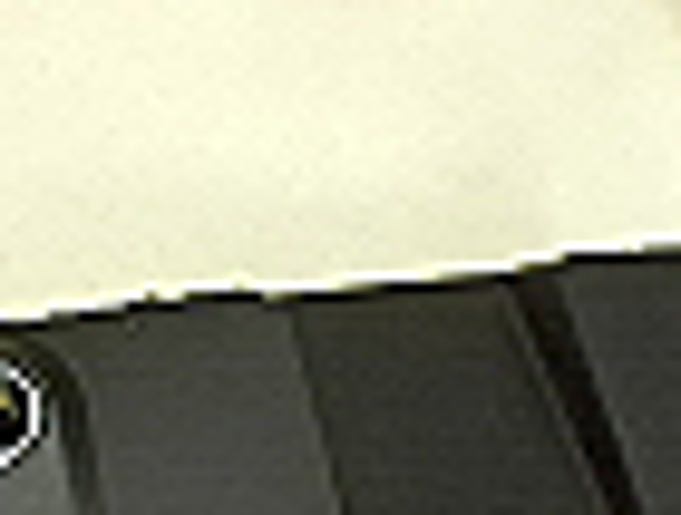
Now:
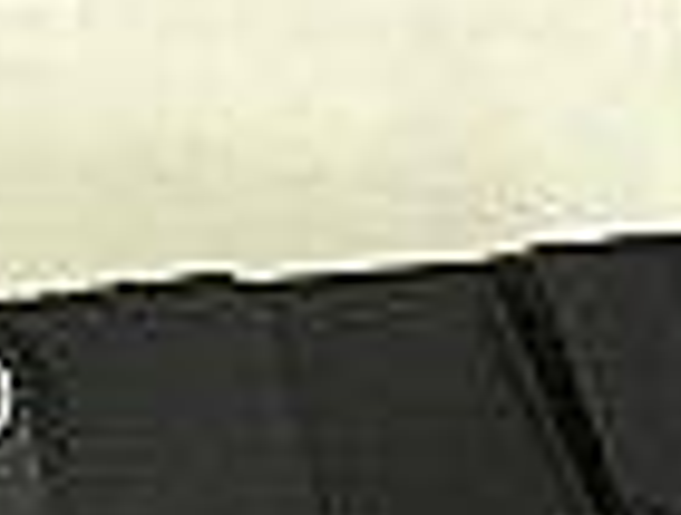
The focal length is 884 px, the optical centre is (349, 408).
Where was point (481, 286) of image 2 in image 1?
[501, 297]
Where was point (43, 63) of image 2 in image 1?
[65, 91]
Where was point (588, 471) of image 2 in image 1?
[609, 482]
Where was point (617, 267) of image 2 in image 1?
[636, 278]
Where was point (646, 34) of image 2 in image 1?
[657, 54]
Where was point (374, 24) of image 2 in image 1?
[388, 49]
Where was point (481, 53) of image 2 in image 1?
[494, 76]
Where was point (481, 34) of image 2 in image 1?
[493, 57]
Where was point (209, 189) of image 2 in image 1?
[227, 212]
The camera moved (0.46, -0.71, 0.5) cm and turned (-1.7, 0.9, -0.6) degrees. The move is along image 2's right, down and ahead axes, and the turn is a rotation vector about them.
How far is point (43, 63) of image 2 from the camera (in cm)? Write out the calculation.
Match in image 1: (65, 91)
Lens distortion: small
With the camera's turn undone = (65, 91) rotated by (1.7, -0.9, 0.6) degrees = (50, 56)
Shift in x = 50 − 43 = 7 px, too small to triangulate
Estimated depth ≈ 78.7 cm
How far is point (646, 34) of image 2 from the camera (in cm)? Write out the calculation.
Match in image 1: (657, 54)
Lens distortion: small
With the camera's turn undone = (657, 54) rotated by (1.7, -0.9, 0.6) degrees = (649, 28)
Shift in y = 28 − 34 = -6 px, too small to triangulate
Estimated depth ≈ 106.4 cm
